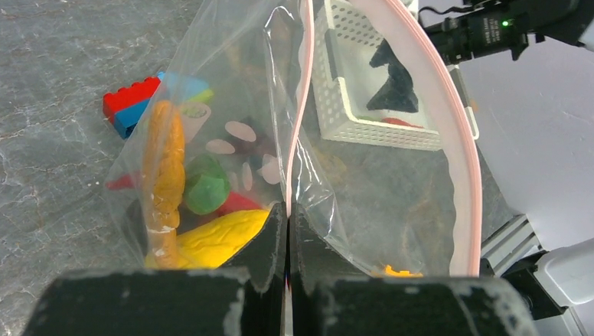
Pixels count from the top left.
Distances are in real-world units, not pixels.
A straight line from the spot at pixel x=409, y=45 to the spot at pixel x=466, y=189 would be 7 cm long.
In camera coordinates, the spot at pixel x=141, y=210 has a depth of 34 cm.
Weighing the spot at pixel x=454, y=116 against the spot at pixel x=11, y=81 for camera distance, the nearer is the spot at pixel x=454, y=116.
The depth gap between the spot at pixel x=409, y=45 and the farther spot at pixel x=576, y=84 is 46 cm.
